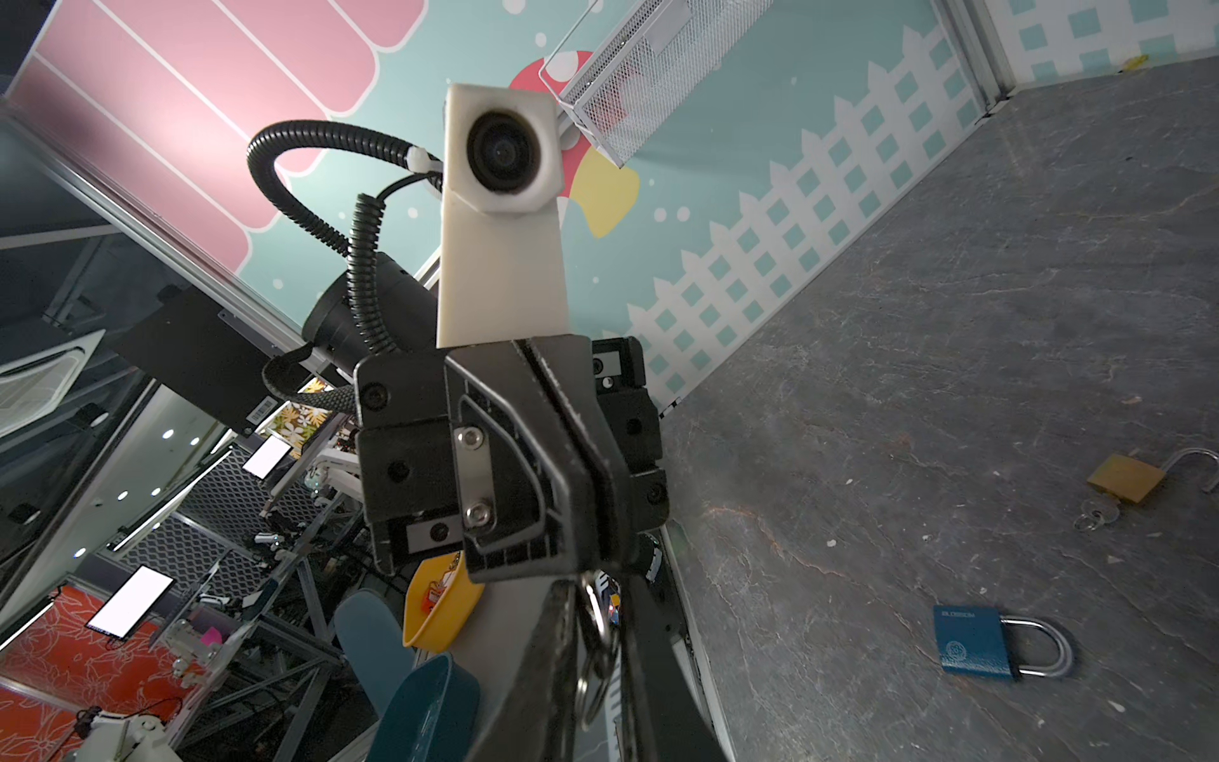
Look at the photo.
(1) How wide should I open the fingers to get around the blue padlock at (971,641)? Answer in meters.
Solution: 0.038 meters.
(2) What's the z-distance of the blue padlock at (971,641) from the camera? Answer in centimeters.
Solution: 26.6 centimeters.
